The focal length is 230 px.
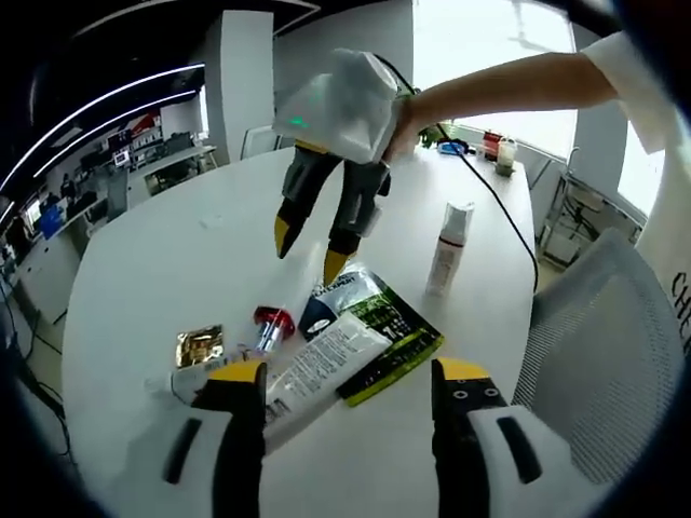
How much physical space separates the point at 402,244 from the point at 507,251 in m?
0.207

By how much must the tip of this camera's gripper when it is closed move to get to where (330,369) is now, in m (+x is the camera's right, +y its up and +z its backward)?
(-0.014, -0.043, -0.051)

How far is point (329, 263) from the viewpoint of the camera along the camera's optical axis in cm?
21.5

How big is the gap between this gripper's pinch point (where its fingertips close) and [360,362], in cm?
7.6

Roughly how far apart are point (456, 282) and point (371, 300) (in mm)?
125

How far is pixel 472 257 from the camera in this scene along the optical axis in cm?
33.4

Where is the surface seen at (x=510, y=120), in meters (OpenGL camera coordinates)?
(1.576, 1.365, -1.527)

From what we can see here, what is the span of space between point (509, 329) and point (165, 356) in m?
0.412

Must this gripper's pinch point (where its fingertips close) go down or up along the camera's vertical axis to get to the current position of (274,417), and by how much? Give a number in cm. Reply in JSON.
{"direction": "down", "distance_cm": 6.8}

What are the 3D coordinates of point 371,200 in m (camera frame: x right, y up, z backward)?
(0.018, 0.049, -0.186)

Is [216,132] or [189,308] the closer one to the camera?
[189,308]

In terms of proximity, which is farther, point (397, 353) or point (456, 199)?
point (456, 199)

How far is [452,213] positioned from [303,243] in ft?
0.777

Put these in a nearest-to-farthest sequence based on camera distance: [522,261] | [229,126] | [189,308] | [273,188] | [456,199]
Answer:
[189,308]
[522,261]
[456,199]
[273,188]
[229,126]

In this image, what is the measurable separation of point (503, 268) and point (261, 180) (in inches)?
26.68

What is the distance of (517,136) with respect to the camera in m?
1.570

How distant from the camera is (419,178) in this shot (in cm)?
65.2

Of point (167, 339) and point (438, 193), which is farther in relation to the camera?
point (438, 193)

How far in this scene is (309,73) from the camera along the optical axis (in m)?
2.404

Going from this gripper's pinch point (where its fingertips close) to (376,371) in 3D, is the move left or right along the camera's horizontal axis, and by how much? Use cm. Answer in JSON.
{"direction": "right", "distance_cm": 2.6}

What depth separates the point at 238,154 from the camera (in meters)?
2.341

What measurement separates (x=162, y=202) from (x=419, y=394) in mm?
903

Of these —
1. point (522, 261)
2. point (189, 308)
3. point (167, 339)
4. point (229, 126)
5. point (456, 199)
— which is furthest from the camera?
point (229, 126)

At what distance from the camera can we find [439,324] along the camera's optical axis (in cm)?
23.6

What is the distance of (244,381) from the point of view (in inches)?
3.02

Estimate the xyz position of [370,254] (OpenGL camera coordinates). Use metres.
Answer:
(0.030, 0.007, -0.339)

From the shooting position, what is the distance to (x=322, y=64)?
2243 millimetres
